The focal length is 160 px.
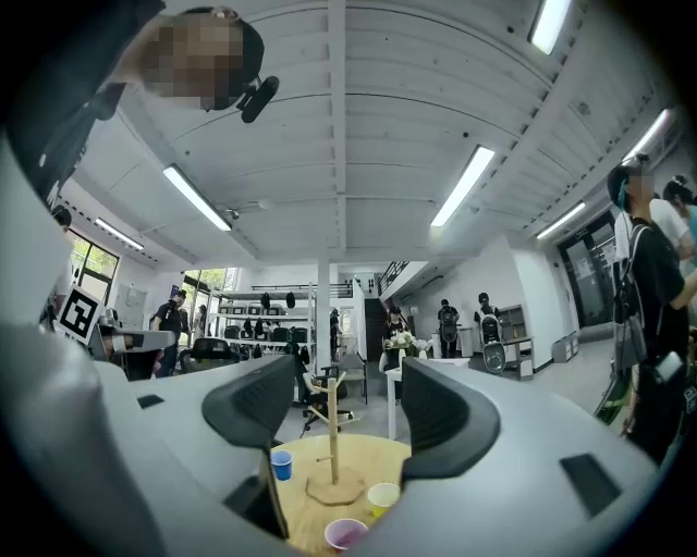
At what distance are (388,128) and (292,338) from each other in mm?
3092

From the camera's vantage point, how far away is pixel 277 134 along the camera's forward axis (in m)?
1.247

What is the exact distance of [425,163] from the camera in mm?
1583

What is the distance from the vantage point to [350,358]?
9.510 feet

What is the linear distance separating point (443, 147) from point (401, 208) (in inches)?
41.92

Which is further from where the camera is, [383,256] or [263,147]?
[383,256]

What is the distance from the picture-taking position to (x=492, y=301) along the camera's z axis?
2881 mm

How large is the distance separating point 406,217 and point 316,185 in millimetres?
1502

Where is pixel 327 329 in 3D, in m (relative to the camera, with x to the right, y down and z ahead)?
(-0.358, 0.963, 2.909)

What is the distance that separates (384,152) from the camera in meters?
1.502

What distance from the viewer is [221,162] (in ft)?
4.599

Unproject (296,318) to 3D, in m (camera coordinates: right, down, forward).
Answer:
(-0.792, 0.664, 2.504)

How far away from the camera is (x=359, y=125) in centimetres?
123.0

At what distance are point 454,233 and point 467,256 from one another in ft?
4.013

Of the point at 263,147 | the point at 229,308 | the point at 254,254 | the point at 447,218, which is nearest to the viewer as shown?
the point at 263,147

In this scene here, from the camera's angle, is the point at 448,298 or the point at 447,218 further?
the point at 448,298

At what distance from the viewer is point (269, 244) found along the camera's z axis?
3221 millimetres

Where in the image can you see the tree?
(333, 435)
